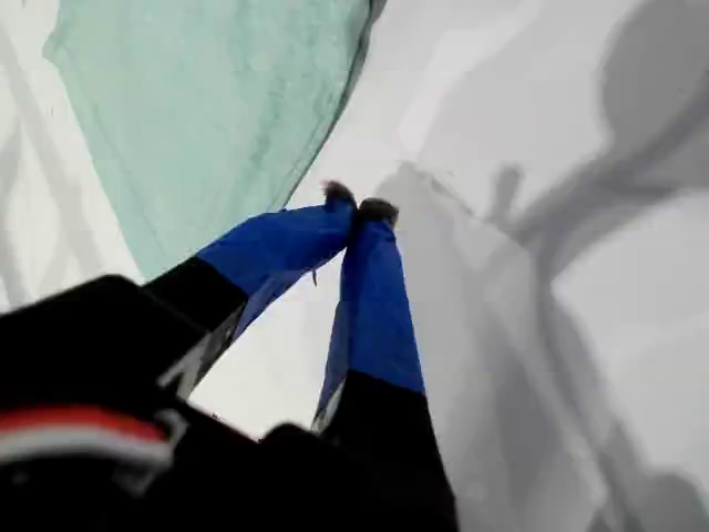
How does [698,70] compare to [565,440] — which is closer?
[698,70]

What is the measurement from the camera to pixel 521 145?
193 mm

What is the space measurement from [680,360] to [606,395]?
0.092 ft

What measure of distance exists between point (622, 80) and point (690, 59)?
1.8 cm

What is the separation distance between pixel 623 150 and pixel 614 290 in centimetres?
4.7

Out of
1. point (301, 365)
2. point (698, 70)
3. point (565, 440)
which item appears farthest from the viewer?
point (301, 365)

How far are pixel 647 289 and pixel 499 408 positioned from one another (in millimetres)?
76

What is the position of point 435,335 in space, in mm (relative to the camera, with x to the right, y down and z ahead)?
(37, 30, 235)

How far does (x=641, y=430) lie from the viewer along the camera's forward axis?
0.624 ft

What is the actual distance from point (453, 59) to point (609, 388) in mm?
132

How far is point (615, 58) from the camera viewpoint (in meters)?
0.169

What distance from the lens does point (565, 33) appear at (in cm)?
17.7

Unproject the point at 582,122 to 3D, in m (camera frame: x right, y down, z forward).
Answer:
(0.076, -0.047, 0.179)

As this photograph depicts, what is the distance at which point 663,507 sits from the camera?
19.0 centimetres

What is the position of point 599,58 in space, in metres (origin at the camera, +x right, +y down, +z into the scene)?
(0.078, -0.065, 0.172)

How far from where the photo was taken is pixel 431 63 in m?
0.208

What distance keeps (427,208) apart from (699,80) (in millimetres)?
100

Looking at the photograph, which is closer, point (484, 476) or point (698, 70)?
point (698, 70)

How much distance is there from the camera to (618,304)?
0.610 ft

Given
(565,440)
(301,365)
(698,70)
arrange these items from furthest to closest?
(301,365)
(565,440)
(698,70)

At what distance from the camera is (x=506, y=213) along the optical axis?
203 millimetres

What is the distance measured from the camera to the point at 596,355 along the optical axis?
0.638 feet
